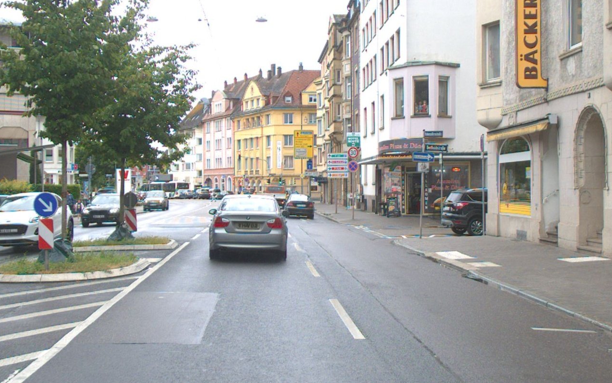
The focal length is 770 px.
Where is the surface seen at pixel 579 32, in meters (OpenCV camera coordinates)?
(6.83, -3.78, 19.61)

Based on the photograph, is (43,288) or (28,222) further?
(28,222)

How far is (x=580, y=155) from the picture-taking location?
18861 mm

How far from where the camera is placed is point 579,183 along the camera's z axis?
18.9 metres

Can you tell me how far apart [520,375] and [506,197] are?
723 inches

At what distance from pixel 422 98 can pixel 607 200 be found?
29.9m

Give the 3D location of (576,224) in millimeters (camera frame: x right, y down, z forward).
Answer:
(6533, 772, 18913)

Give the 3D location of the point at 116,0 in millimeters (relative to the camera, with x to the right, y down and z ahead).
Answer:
(-3552, -3402, 14341)

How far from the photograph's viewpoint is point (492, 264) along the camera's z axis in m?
16.7

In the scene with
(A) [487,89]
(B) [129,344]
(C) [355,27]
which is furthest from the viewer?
(C) [355,27]

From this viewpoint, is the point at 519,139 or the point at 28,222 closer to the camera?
the point at 28,222

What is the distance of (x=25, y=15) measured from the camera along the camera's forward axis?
1465 centimetres

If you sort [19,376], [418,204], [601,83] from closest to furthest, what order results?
[19,376]
[601,83]
[418,204]

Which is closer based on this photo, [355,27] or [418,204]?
[418,204]

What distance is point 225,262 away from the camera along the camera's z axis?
16.4m

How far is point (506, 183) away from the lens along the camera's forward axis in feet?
80.2

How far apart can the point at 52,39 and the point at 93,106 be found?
148 centimetres

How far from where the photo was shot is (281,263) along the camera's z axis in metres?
16.0

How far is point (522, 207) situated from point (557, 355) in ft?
52.5

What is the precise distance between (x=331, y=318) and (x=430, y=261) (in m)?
8.91

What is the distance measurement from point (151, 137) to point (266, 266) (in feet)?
20.4

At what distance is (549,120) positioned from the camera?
1992 cm

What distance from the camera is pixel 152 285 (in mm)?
12326
